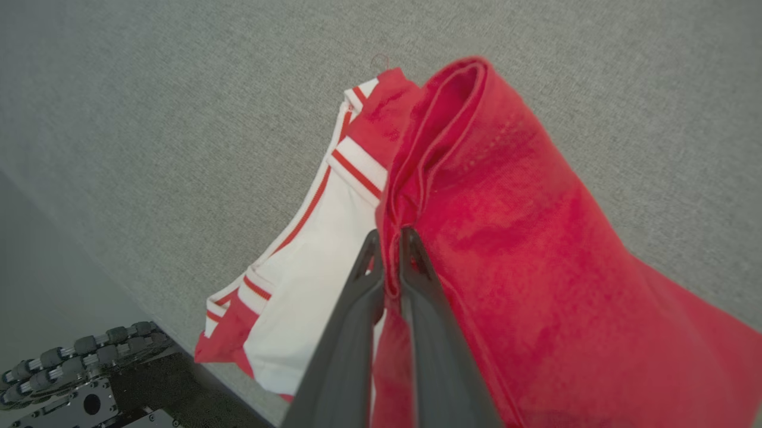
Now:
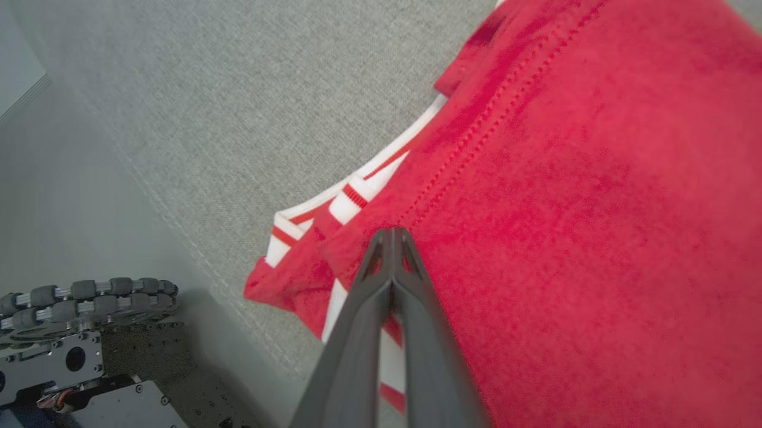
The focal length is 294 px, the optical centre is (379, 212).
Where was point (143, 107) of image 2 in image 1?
[98, 222]
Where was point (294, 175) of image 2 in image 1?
[216, 267]
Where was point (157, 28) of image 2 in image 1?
[92, 156]
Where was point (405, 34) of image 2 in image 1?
[276, 150]
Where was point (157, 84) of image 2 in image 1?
[104, 203]
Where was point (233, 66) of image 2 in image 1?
[157, 186]
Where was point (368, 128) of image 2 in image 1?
[260, 228]
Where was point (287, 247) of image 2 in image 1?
[216, 323]
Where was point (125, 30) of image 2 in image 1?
[68, 158]
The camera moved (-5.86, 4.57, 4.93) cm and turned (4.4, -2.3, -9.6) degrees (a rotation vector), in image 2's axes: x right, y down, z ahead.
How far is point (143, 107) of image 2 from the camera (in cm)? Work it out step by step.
Same point in image 1: (98, 222)
Lens distortion: too large to triangulate
Estimated depth ≈ 15.0 cm
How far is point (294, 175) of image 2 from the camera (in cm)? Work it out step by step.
Same point in image 1: (216, 267)
Lens distortion: small
With the camera's turn undone = (216, 267) rotated by (-4.4, 2.3, 9.6) degrees = (220, 262)
Disparity in y = 262 − 175 = 87 px
Pixels from centre = 262 − 212 = 50 px
Depth = (focal length × move down − pixels from centre × move ahead) ÷ disparity = (294 × 4.57 − 50 × 4.93) ÷ 87 = (1343.58 − 246.5) ÷ 87 = 1097.08 ÷ 87 = 12.6 cm
